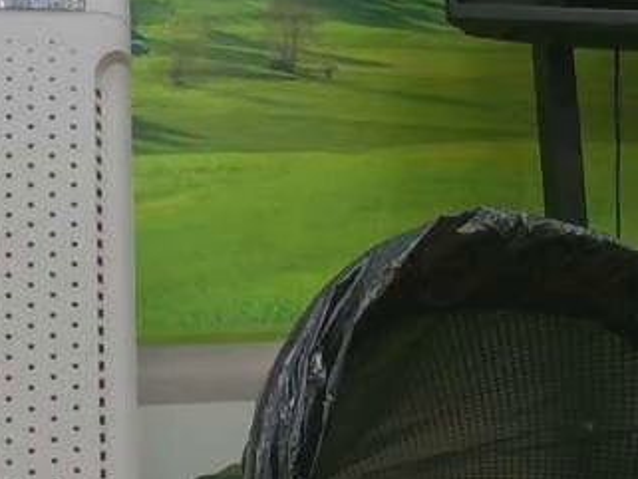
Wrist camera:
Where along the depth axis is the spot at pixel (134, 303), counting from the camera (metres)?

0.635m

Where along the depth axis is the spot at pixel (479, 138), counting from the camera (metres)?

1.288m

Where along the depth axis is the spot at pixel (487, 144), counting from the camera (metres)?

1.290m

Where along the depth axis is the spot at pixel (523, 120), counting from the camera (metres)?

1.311m

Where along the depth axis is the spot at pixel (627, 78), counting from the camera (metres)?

1.366m

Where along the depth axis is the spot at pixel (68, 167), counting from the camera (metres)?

0.611m

